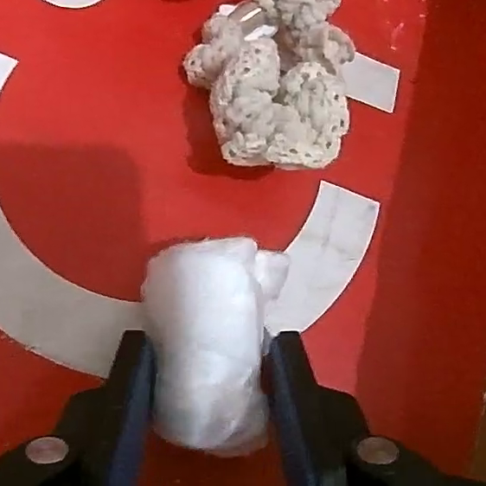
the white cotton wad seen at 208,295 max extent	4.7 cm.
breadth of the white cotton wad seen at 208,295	2.5 cm.
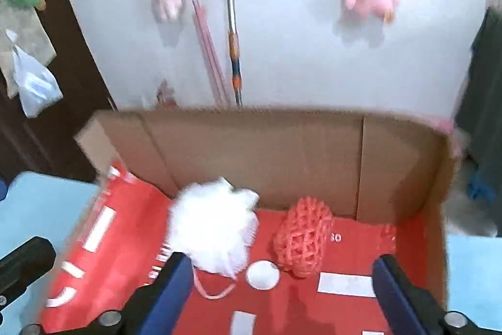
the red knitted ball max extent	7.2 cm.
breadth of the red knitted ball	4.3 cm.
